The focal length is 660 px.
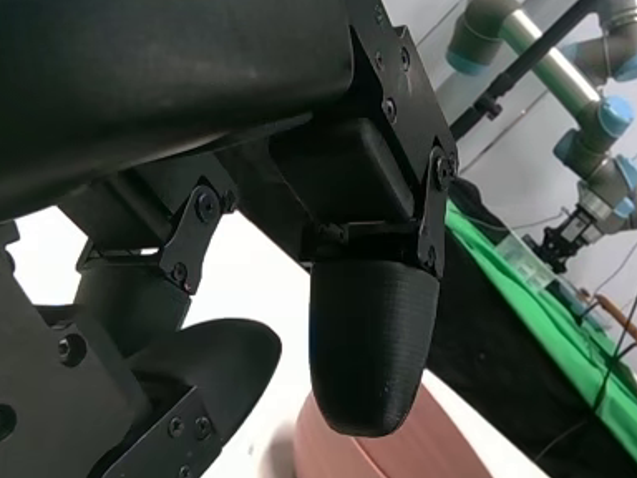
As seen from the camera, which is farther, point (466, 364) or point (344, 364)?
point (466, 364)

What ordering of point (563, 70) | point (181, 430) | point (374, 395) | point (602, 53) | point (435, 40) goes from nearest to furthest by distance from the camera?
point (181, 430) < point (374, 395) < point (563, 70) < point (602, 53) < point (435, 40)

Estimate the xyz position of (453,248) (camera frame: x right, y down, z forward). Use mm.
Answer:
(208, 14, 1001)

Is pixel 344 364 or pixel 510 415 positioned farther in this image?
pixel 510 415

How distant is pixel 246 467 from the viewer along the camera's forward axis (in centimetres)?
33.1

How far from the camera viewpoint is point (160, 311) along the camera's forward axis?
5.29 inches

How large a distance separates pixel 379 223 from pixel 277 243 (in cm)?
87.2

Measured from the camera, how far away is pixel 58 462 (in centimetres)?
8.6

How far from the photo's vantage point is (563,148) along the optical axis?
1.407m

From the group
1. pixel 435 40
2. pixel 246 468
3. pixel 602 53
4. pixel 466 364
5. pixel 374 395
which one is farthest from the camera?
pixel 435 40

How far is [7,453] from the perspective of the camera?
7.9 centimetres

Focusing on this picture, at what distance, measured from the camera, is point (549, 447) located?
1056 millimetres

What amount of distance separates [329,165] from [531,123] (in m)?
2.011

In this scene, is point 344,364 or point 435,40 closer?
point 344,364

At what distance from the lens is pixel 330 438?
32.0 centimetres

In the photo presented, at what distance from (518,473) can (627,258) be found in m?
1.690

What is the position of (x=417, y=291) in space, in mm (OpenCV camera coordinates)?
(20, 11, 133)

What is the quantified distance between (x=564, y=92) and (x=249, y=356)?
4.506 feet

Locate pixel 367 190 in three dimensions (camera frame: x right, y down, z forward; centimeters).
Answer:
(1.0, -1.0, 12.9)

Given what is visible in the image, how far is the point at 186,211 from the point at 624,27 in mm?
1904

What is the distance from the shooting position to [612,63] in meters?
1.765

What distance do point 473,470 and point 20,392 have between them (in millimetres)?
311

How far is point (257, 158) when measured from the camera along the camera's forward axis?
0.976 metres
